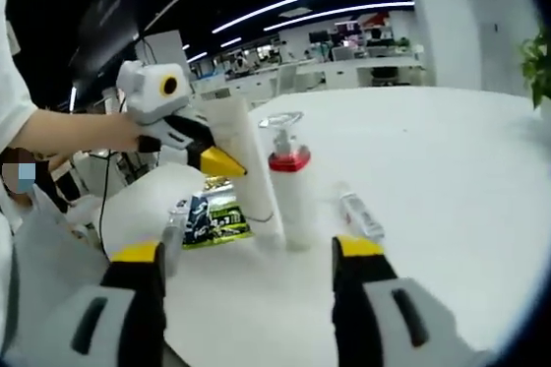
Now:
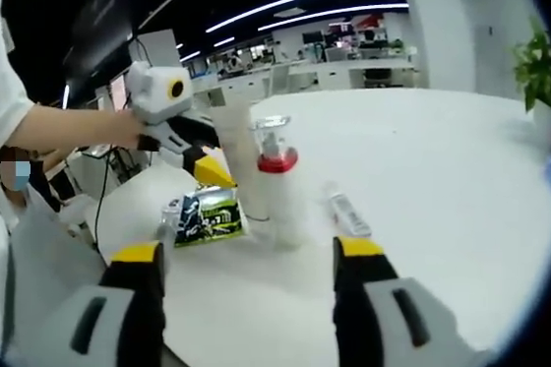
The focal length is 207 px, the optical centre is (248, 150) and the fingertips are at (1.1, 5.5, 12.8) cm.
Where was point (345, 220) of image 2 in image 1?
[358, 220]
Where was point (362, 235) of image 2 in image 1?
[374, 236]
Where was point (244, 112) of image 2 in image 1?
[239, 107]
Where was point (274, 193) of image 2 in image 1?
[284, 192]
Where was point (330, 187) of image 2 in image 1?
[341, 186]
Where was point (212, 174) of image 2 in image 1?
[220, 167]
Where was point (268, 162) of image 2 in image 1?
[278, 161]
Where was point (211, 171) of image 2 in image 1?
[219, 163]
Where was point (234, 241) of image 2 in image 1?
[243, 242]
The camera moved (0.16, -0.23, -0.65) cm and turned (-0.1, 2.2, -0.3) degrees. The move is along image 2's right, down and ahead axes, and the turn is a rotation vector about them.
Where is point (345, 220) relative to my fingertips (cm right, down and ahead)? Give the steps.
In image 1: (358, 220)
Lens distortion: too large to triangulate
Estimated depth: about 22.5 cm
Right of the camera: about 12.1 cm
Down from the camera: about 8.8 cm
Offset = (right, down, depth) - fingertips = (12.1, 8.8, 22.5) - (1.1, 5.5, 12.8) = (11.0, 3.3, 9.7) cm
Between the fingers? no
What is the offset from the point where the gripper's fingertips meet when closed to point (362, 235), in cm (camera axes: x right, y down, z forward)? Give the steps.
In image 1: (374, 236)
Lens distortion: too large to triangulate
Estimated depth: about 19.8 cm
Right of the camera: about 13.3 cm
Down from the camera: about 9.9 cm
Offset = (right, down, depth) - fingertips = (13.3, 9.9, 19.8) - (1.1, 5.5, 12.8) = (12.2, 4.4, 7.0) cm
Between the fingers? no
